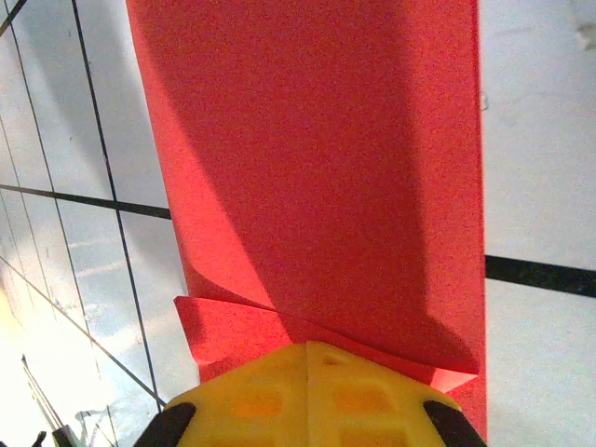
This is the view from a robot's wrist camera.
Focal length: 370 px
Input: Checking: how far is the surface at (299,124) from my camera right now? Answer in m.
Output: 0.077 metres from the camera.
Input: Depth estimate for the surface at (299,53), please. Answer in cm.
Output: Roughly 7.2 centimetres from the viewpoint.
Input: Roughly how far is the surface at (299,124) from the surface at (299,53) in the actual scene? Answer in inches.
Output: My estimate is 0.5 inches.
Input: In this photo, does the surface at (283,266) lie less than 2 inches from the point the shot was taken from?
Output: no
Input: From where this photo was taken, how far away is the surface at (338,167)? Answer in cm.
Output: I'd say 7.3 centimetres.
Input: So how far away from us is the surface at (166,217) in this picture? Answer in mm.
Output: Maybe 132 millimetres.
